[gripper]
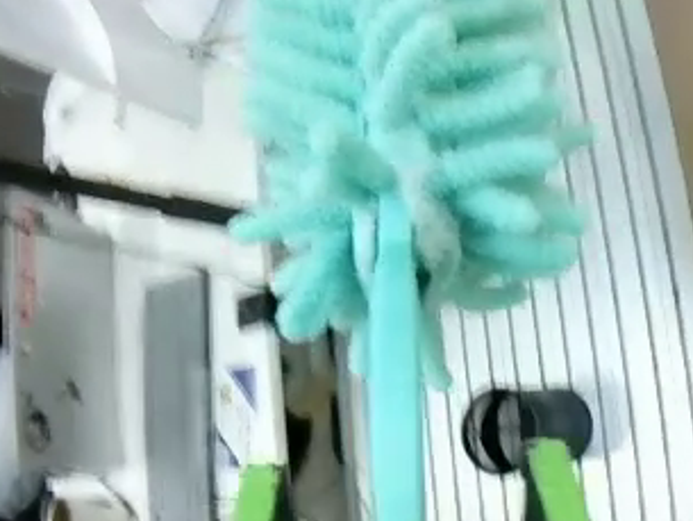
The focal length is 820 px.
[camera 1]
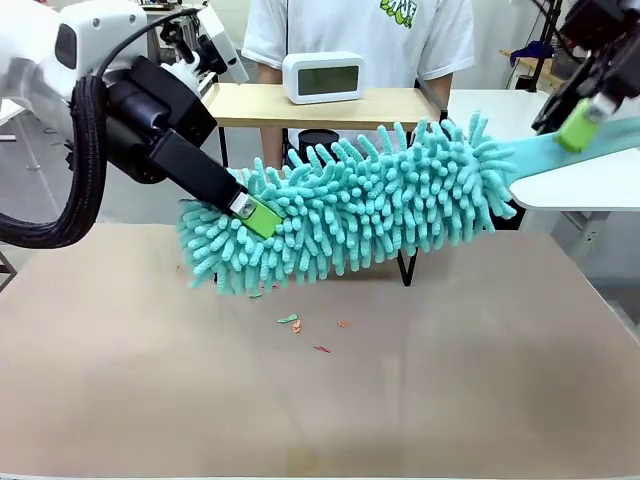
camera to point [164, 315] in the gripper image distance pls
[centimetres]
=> 102.7 centimetres
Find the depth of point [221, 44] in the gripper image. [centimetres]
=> 102.5 centimetres
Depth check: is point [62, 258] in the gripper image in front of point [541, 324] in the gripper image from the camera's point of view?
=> No
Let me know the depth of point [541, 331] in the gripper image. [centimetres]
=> 78.4 centimetres
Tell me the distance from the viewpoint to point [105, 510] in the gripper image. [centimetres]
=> 105.2 centimetres
